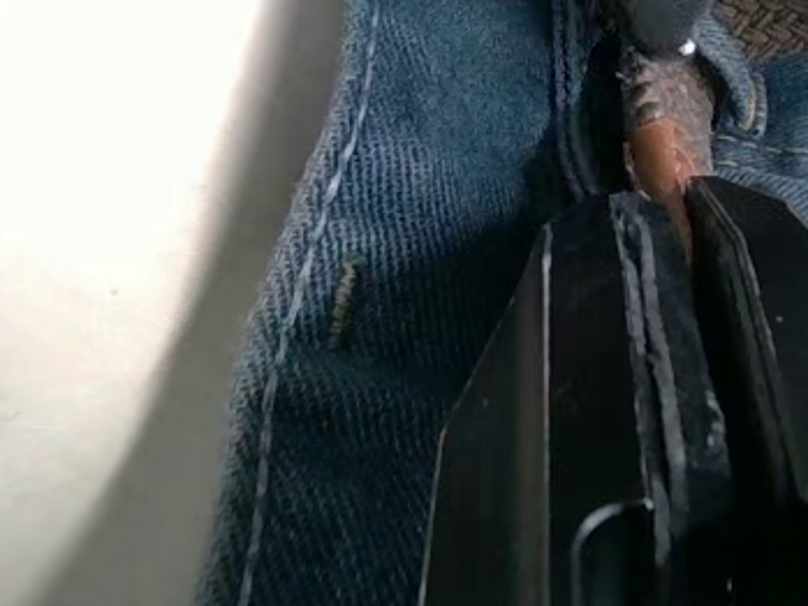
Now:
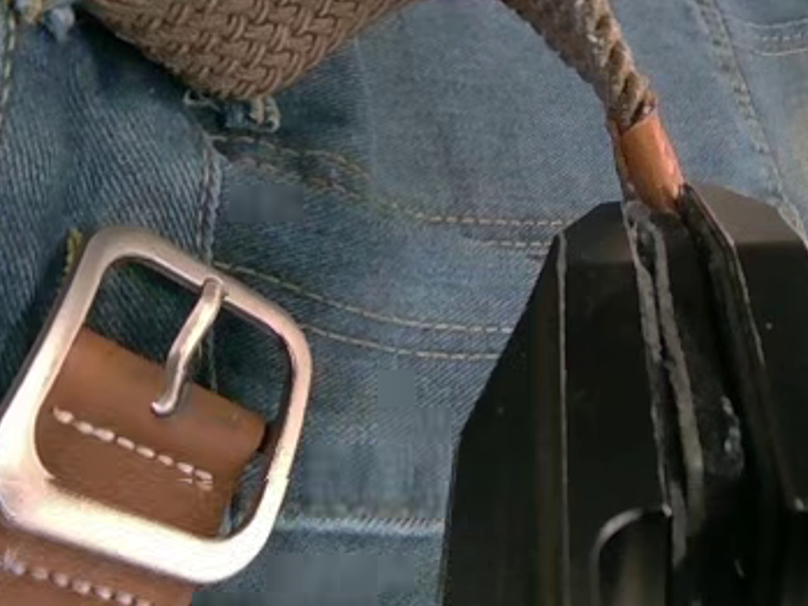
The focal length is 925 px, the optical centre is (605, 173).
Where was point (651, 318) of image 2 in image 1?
on the gripper
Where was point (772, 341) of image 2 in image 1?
on the gripper
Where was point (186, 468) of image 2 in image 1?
out of view
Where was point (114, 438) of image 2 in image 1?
out of view
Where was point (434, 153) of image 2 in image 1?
out of view
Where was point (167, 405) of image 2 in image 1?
out of view
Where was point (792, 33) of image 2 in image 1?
out of view
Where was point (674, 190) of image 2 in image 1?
on the gripper
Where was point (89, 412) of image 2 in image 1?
out of view
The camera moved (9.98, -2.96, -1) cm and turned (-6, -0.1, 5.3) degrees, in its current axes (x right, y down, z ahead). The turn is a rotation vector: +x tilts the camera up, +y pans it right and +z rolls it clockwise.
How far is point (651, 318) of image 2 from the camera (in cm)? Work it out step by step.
Match in image 1: it moves with the camera, so can't triangulate
Estimated depth ≈ 7.1 cm
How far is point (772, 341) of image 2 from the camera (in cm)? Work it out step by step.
Match in image 1: it moves with the camera, so can't triangulate
Estimated depth ≈ 6.7 cm
